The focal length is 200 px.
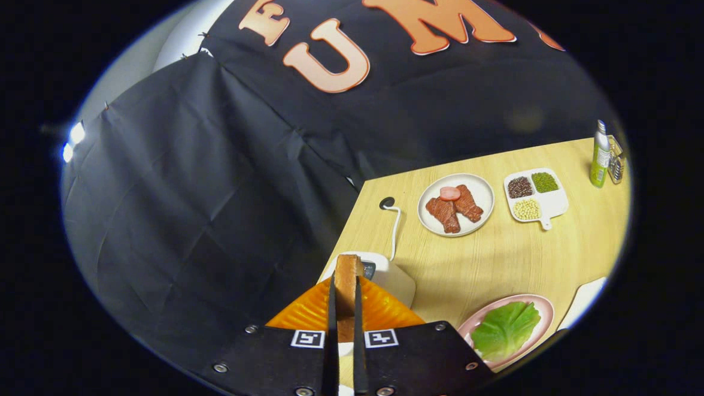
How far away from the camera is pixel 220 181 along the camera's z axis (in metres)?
0.69

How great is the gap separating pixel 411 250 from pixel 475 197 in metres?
0.23

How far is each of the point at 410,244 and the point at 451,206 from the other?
0.15 m

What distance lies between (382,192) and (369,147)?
29.8 centimetres

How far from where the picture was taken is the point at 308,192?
932mm

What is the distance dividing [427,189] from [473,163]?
190 millimetres

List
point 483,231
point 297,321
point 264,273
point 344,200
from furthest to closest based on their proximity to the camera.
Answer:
point 344,200 → point 264,273 → point 483,231 → point 297,321

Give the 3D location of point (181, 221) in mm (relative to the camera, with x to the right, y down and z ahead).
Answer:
(-664, 107, 548)

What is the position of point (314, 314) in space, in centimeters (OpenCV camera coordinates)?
(-2.0, 7.2, 8.8)

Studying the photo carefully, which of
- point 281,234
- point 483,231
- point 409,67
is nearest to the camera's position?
point 483,231

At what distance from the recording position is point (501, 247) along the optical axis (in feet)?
1.00

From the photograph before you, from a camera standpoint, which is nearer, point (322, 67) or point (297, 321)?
point (297, 321)

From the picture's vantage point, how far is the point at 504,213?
34.8 centimetres

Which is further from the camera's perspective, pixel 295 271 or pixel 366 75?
pixel 295 271

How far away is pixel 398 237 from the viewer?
501 millimetres

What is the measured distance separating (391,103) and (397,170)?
39.0 cm

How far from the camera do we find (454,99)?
0.48 m

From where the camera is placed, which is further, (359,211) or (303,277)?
(303,277)

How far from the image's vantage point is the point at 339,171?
1016mm

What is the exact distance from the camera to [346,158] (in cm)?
96.3

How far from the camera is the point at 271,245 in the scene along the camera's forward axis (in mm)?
792

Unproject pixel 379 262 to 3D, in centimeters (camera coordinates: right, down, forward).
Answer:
(4.3, 11.1, 28.1)

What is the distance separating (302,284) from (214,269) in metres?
0.42
